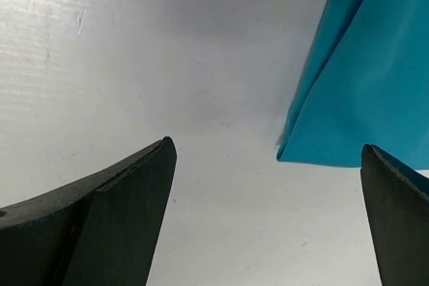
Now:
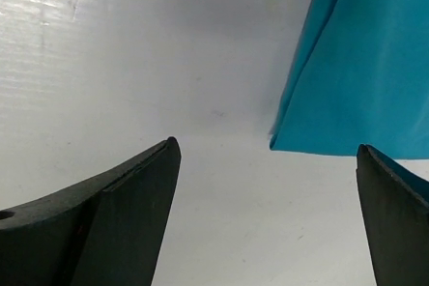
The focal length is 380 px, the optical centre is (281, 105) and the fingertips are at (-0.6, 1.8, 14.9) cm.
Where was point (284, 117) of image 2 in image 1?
[292, 129]
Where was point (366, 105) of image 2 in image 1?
[376, 118]
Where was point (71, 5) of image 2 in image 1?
[76, 18]
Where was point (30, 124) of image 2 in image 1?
[35, 136]
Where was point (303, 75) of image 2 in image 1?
[315, 87]
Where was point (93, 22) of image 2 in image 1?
[99, 35]
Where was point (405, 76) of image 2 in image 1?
[415, 89]
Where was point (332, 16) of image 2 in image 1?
[351, 25]
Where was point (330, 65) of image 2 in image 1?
[342, 77]
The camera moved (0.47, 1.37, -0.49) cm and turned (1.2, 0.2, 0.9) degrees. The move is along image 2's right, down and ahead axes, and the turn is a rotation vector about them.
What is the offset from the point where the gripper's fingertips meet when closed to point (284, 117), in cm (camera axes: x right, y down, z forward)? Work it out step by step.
In image 1: (292, 129)
Lens distortion: small
Corrected for the turn = (292, 129) rotated by (-1.2, -0.2, -0.9) degrees = (291, 137)
Disparity in y = 137 - 117 = 20 px
Pixels from centre = 137 - 105 = 32 px
Depth = (focal length * move down - pixels from centre * move ahead) / disparity = (380 * 1.37 - 32 * (-0.49)) / 20 = (520.6 - (-15.68)) / 20 = 536.28 / 20 = 26.8 cm
Right of the camera = (x - centre x) * depth / focal length = (284 - 281) * 26.8 / 380 = 0.2 cm
Down from the camera = (y - centre y) * depth / focal length = (117 - 105) * 26.8 / 380 = 0.8 cm
Offset = (right, down, depth) - fingertips = (0.2, 0.8, 26.8) - (-0.6, 1.8, 14.9) = (0.8, -1.0, 11.9) cm
Between the fingers? no
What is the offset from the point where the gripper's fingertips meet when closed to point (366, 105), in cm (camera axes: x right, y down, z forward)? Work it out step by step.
In image 1: (376, 118)
Lens distortion: small
Corrected for the turn = (376, 118) rotated by (-1.2, -0.2, -0.9) degrees = (375, 124)
Disparity in y = 124 - 105 = 19 px
Pixels from centre = 124 - 105 = 19 px
Depth = (focal length * move down - pixels from centre * move ahead) / disparity = (380 * 1.37 - 19 * (-0.49)) / 19 = (520.6 - (-9.31)) / 19 = 529.91 / 19 = 27.9 cm
Right of the camera = (x - centre x) * depth / focal length = (366 - 281) * 27.9 / 380 = 6.2 cm
Down from the camera = (y - centre y) * depth / focal length = (105 - 105) * 27.9 / 380 = 0.0 cm
Offset = (right, down, depth) - fingertips = (6.2, 0.0, 27.9) - (-0.6, 1.8, 14.9) = (6.8, -1.8, 13.0) cm
Between the fingers? no
